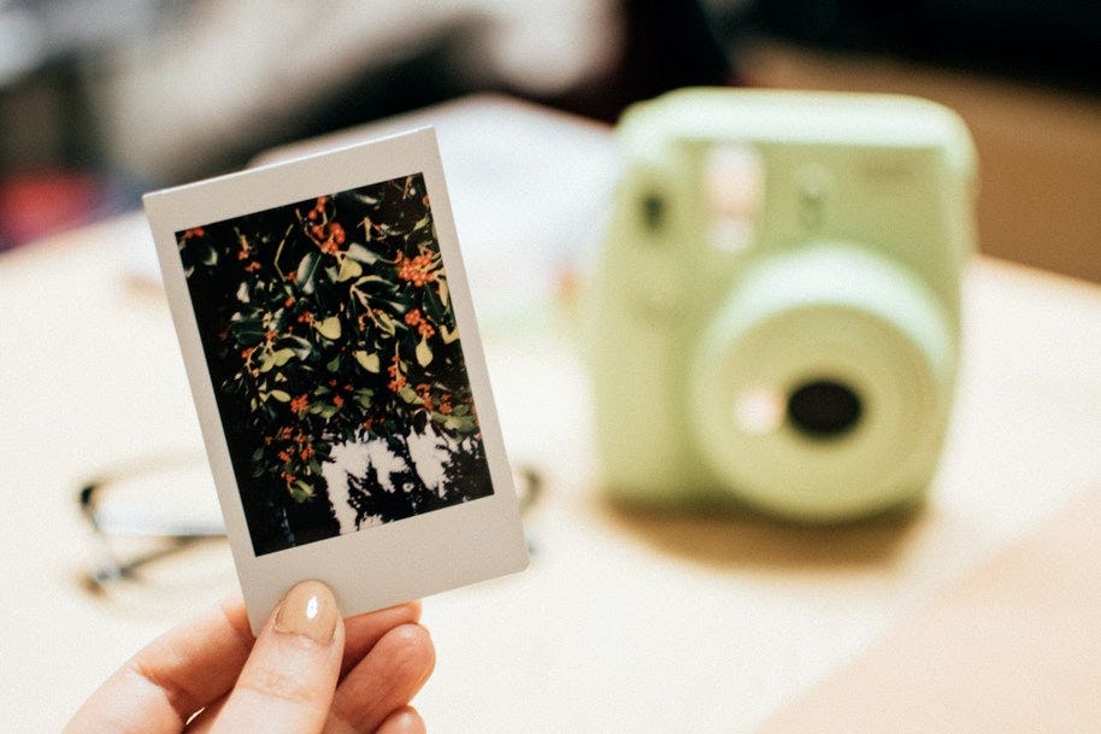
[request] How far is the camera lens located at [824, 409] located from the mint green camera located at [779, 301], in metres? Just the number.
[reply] 0.03
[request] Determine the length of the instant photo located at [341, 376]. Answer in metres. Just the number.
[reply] 0.10
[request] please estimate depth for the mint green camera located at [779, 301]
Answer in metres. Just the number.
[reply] 0.45
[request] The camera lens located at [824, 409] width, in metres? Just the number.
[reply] 0.02
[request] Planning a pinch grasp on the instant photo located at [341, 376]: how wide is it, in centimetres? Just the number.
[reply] 6
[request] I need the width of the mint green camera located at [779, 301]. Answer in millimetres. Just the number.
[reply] 111
